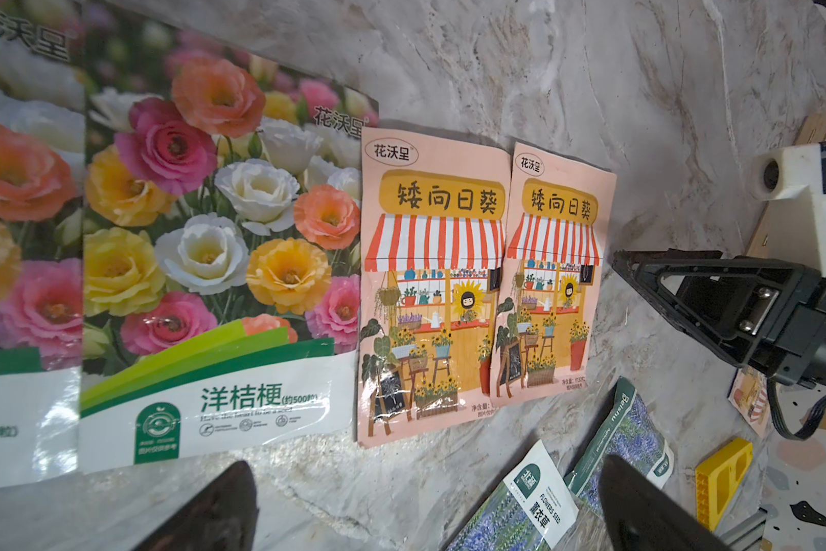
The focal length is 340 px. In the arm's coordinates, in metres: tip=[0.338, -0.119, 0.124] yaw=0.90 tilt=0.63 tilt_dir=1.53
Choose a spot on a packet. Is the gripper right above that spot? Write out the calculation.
Packet: pixel (518, 527)
Going straight down, the gripper lands at: (329, 360)
Error right in the picture ≈ 0.151 m
Error up in the picture ≈ -0.162 m
Picture right, in the arm's axes = (cos(yaw), sin(yaw)) = (cos(0.90), sin(0.90)) = (0.622, 0.783)
Picture up, in the arm's axes = (-sin(yaw), cos(yaw)) = (-0.783, 0.622)
Move = error right · picture right + error up · picture up = 0.151 · (0.622, 0.783) + (-0.162) · (-0.783, 0.622) = (0.221, 0.017) m
Target = tip + move = (0.338, -0.119) + (0.221, 0.017) = (0.559, -0.102) m
Length of the move = √(0.221² + 0.017²) = 0.222 m
Lined up (within 0.02 m)? 0.222 ≥ 0.02, so no
